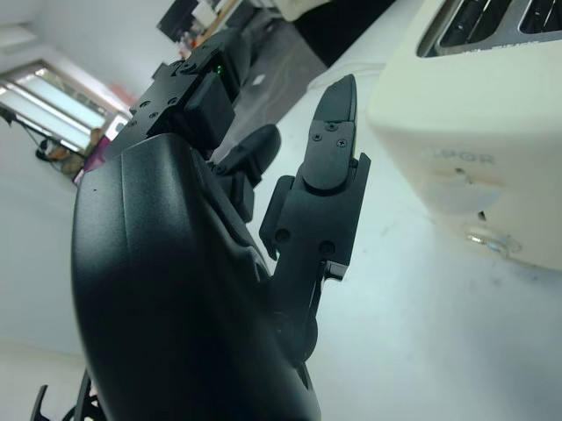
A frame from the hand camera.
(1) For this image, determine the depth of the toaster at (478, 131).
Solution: Roughly 10.6 cm from the viewpoint.
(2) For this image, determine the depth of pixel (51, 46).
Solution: Roughly 314.3 cm from the viewpoint.
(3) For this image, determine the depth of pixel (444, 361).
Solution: Roughly 19.1 cm from the viewpoint.
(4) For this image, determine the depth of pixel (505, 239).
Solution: Roughly 16.0 cm from the viewpoint.
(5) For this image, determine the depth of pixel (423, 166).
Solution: Roughly 14.9 cm from the viewpoint.
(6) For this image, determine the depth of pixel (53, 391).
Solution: Roughly 120.3 cm from the viewpoint.
